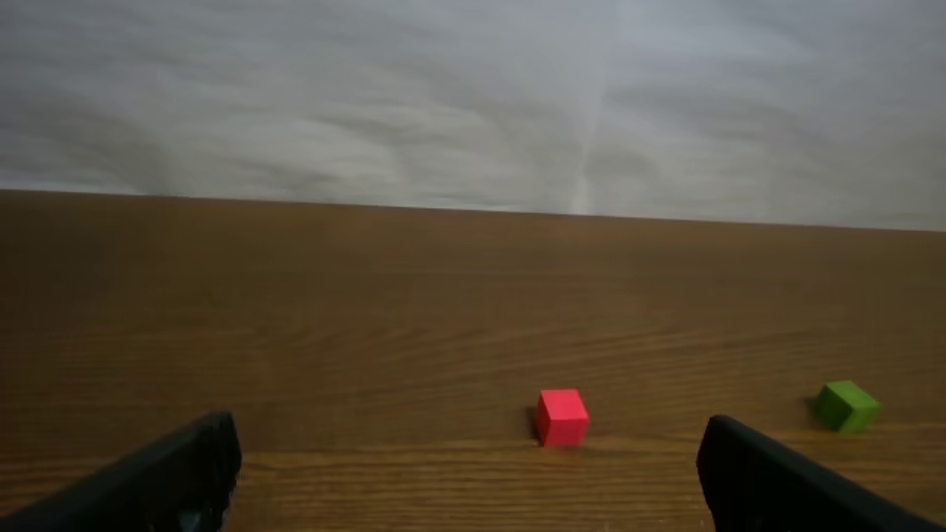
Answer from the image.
<question>need to line the fingers up with the pink-red cube located at 562,417, which way, left or right?</question>
<answer>right</answer>
<question>I want to know how far the pink-red cube located at 562,417 is from the camera. (in centimetres)</question>
<answer>31.1</answer>
<question>How far to the side of the end effector does the green cube located at 847,405 lie? (in centimetres)</question>
<answer>right: 27.2</answer>
<question>Along the approach axis only, how far from the fingertips to the green cube located at 847,405? (in centimetres)</question>
<answer>21.5</answer>
